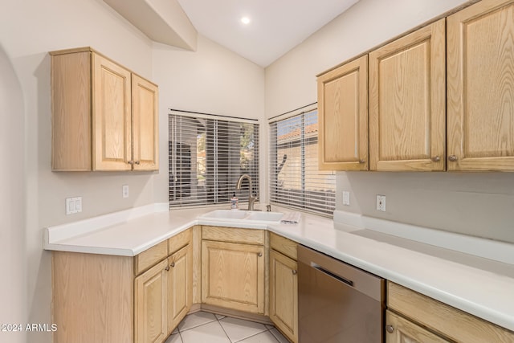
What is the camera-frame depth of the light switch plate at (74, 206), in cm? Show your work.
Edge pixels: (73, 197), (73, 213)
True span across the line of sight ≈ 12.0 cm
Span in pixels = 213 − 197 = 16 px
Focal length ≈ 250 px
Distance = focal length × true span ÷ span in pixels = 250 × 12.0 ÷ 16 = 187.5 cm
